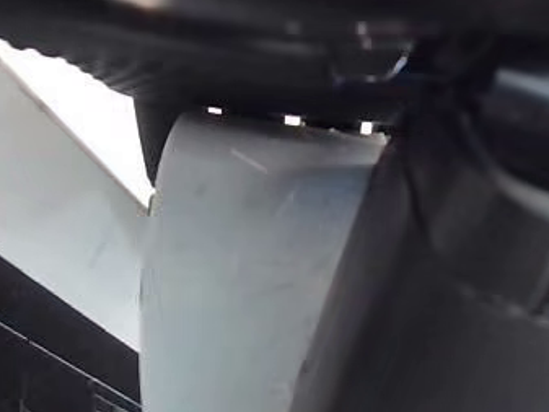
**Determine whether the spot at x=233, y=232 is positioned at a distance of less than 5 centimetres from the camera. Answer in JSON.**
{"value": false}

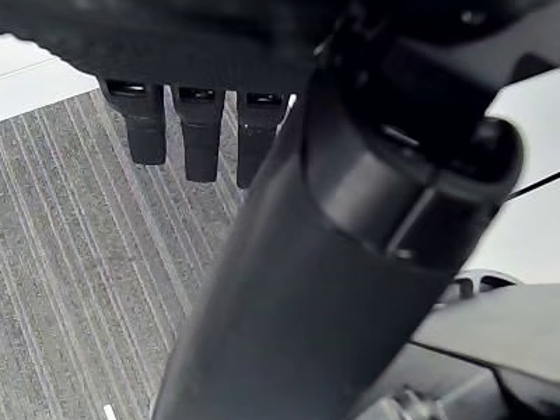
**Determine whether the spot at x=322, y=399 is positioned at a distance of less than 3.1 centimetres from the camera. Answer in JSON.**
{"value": false}

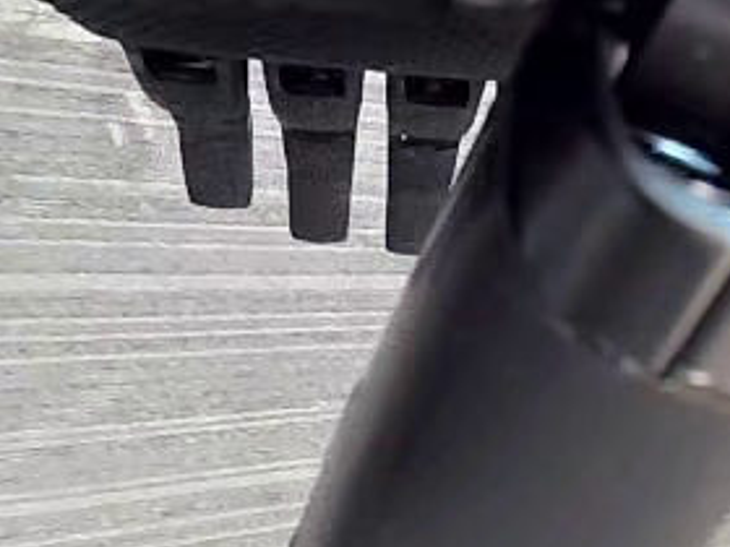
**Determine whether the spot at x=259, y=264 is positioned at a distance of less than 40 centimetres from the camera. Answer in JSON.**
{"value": false}

